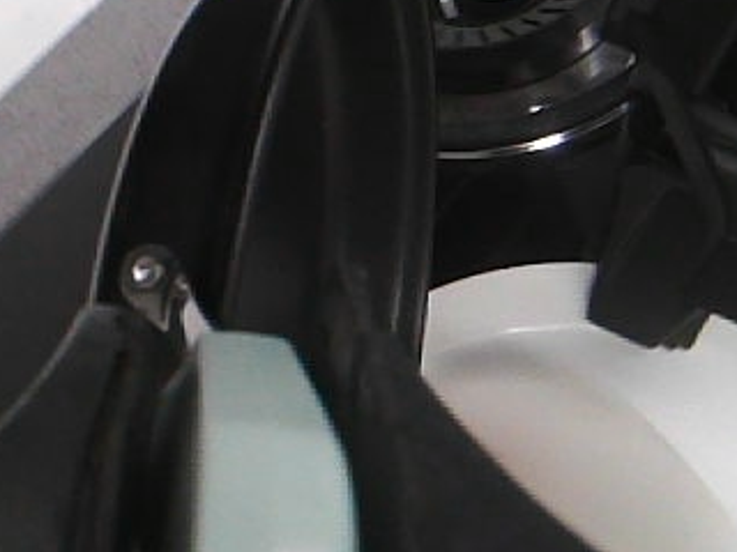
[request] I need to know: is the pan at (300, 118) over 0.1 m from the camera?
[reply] Yep.
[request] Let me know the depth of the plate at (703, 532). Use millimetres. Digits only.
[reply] 348
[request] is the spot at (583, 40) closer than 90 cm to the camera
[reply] Yep.
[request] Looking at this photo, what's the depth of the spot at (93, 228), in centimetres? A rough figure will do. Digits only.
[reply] 54
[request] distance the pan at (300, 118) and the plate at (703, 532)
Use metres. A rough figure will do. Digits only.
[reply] 0.19
